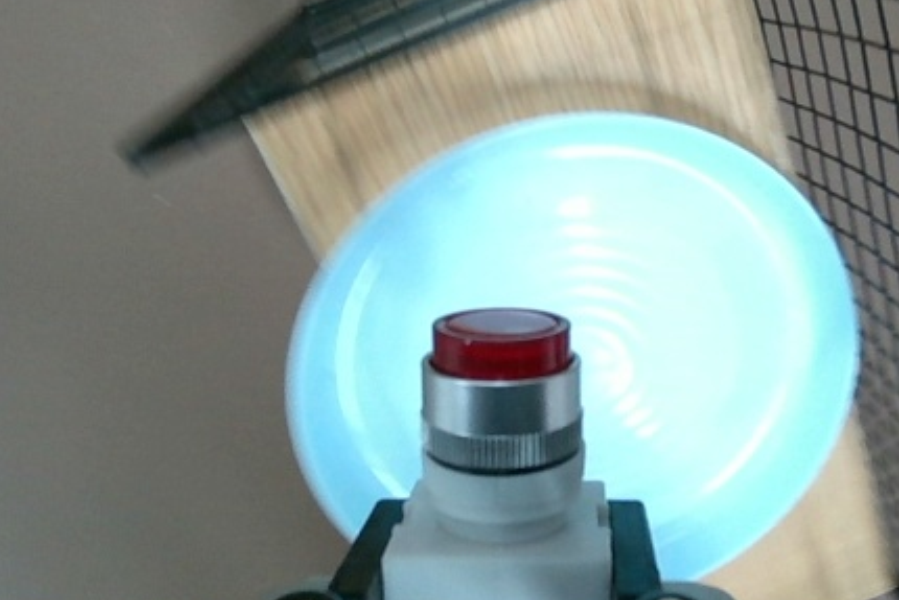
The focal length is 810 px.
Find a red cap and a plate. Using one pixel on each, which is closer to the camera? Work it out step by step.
Red cap: at (483, 343), depth ≈ 12.8 cm
Plate: at (693, 270), depth ≈ 26.9 cm
Comparison: 12.8 < 26.9
Closer to the camera: red cap
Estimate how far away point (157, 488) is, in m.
0.448
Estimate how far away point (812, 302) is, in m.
0.271
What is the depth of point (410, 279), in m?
0.252
